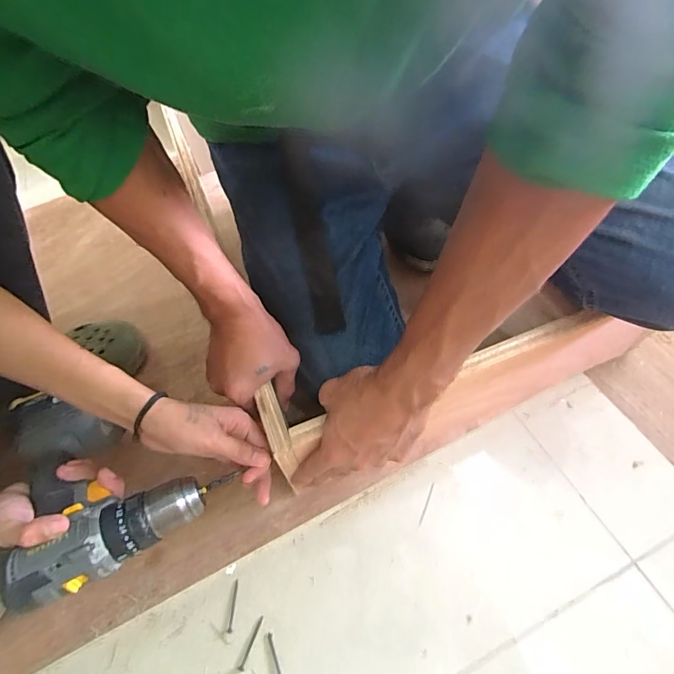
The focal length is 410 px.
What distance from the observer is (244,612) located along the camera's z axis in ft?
1.475

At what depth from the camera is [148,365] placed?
63.4cm

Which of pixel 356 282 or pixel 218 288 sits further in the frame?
pixel 356 282

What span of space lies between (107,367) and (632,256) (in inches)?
18.42

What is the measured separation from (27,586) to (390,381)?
0.331 meters

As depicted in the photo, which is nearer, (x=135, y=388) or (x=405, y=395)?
(x=405, y=395)

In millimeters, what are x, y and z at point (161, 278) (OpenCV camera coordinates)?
(-317, -105, 751)

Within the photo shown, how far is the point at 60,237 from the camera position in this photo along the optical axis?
83.1cm

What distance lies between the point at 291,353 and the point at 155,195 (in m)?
0.193

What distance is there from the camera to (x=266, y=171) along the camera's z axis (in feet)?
1.395

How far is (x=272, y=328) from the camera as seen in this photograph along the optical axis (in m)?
0.426

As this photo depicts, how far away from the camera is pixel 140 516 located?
1.170 ft

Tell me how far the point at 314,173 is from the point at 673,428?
1.748ft

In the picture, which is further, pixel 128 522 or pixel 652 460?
pixel 652 460

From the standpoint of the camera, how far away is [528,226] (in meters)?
0.233

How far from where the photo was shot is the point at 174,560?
477 mm

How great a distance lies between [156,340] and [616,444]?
0.667m

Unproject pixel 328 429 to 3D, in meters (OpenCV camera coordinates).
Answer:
(-0.007, 0.083, 0.373)

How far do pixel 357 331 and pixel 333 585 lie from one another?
28.4 cm

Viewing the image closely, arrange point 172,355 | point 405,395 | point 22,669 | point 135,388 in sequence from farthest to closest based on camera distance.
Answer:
point 172,355 → point 22,669 → point 135,388 → point 405,395

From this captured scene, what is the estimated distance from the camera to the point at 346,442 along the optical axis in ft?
1.194

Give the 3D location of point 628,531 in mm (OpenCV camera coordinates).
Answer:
(324, 217, 462)

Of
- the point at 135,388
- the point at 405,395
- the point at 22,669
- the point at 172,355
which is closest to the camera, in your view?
the point at 405,395
